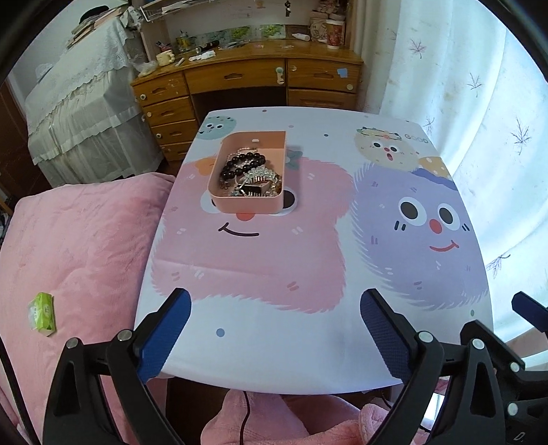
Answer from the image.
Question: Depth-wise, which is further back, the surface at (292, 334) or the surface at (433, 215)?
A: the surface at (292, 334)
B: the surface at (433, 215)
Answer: B: the surface at (433, 215)

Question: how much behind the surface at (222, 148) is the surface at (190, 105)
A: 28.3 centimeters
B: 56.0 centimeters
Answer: B: 56.0 centimeters

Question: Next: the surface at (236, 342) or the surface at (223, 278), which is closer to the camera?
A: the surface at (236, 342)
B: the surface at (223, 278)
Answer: A: the surface at (236, 342)

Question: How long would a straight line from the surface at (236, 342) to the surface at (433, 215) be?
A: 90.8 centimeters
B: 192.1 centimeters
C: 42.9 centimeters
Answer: C: 42.9 centimeters

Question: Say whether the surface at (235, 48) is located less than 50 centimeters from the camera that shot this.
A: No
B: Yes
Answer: A: No

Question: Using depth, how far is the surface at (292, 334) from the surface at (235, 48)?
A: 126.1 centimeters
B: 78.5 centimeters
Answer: A: 126.1 centimeters

